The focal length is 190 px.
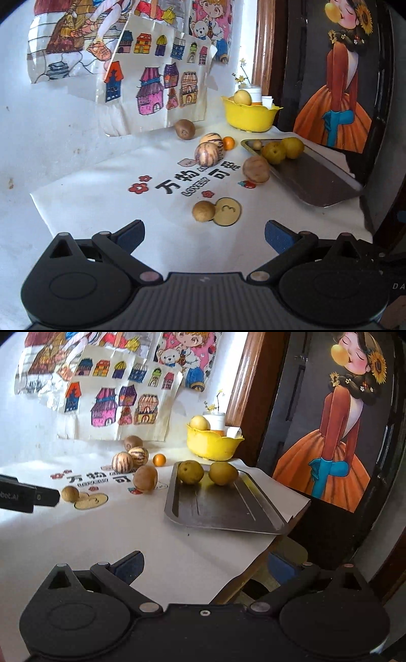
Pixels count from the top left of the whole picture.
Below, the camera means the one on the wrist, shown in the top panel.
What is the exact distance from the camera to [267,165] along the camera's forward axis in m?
0.30

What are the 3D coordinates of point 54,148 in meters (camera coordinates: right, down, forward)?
(-0.259, -0.049, 0.247)

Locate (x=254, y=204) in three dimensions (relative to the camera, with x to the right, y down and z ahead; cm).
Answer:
(7.2, 4.0, 26.8)

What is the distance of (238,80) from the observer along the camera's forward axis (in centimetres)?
61.2

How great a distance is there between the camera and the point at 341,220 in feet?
0.78

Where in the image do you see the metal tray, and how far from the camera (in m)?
(317, 182), 0.336 m

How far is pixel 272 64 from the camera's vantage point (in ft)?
1.98

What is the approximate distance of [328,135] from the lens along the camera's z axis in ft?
2.95

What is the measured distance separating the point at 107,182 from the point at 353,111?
1.24m

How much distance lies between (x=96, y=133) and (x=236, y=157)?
0.30 meters

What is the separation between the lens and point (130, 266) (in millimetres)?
61

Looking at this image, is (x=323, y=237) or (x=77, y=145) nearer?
(x=323, y=237)

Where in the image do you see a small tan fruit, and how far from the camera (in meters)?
[203,210], 0.217 meters

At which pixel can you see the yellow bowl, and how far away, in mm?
(250, 117), 558 mm

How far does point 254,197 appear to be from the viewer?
0.933 feet

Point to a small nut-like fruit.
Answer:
(257, 145)

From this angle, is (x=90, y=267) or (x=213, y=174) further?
(x=213, y=174)

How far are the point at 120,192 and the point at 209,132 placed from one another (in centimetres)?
38.3

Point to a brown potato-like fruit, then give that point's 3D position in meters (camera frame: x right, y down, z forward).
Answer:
(255, 169), at (0.083, -0.012, 0.296)

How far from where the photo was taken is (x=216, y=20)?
0.46 meters

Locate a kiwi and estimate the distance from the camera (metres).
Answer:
[184,129], 0.464 metres

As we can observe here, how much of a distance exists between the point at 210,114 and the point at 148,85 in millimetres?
298

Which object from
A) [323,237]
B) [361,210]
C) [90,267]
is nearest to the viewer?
[90,267]
